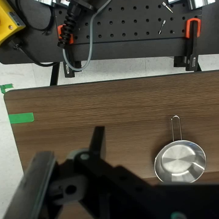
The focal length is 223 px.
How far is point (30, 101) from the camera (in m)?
0.54
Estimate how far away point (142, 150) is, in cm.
59.7
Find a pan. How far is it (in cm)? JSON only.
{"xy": [180, 162], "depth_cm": 61.3}
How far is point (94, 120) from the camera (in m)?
0.56
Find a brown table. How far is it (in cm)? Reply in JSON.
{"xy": [127, 100], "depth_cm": 54.9}
